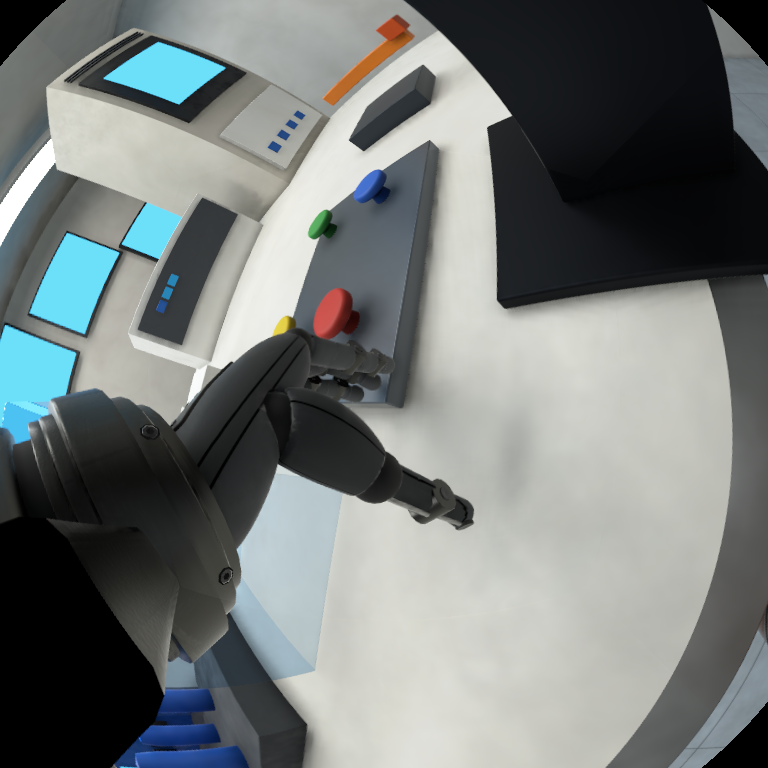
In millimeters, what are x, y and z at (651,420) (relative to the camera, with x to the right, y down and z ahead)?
(115, 16, 93)

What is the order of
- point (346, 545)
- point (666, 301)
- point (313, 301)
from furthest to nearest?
point (313, 301)
point (346, 545)
point (666, 301)

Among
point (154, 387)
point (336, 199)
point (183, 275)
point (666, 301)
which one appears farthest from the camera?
point (154, 387)

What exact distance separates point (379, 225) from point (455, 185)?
0.278 ft

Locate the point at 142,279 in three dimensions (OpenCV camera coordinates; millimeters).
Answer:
(-2513, -1087, 2284)

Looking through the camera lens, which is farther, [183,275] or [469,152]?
[183,275]

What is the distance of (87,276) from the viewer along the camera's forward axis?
1.791 metres

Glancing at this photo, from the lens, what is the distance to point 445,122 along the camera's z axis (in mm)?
281

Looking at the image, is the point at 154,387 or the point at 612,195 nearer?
the point at 612,195

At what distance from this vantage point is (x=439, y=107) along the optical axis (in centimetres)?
30.8

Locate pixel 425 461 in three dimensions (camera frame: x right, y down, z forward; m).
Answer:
(0.025, 0.047, 0.179)

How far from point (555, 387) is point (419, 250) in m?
0.154

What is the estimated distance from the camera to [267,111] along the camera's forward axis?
2.815 feet

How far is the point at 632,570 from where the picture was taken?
7.8 cm

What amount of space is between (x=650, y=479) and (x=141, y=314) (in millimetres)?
1148

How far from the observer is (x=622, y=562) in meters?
0.083

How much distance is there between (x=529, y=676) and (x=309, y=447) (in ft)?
0.520

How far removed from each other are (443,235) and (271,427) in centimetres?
21.6

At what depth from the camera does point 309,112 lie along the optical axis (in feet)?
3.292

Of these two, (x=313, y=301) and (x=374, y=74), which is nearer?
(x=313, y=301)

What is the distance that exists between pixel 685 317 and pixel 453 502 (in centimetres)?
13.8

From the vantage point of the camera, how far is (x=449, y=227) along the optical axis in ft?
0.725

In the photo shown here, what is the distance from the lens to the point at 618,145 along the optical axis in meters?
0.081
